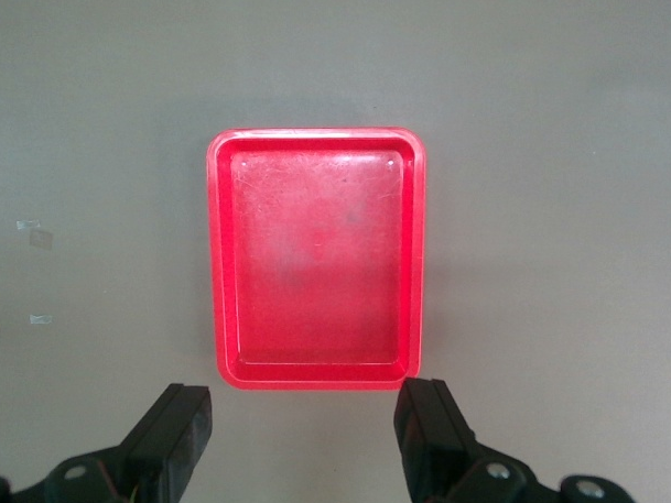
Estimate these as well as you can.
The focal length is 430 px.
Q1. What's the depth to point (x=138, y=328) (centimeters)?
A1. 58.5 cm.

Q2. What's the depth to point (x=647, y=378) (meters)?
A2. 0.579 m.

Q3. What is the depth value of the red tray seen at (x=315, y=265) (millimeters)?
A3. 566 mm.

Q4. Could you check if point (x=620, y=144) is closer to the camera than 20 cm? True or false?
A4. False.

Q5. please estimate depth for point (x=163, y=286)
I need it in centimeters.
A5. 57.5 cm.

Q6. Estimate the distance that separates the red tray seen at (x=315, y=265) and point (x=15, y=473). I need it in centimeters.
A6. 54.8 cm.

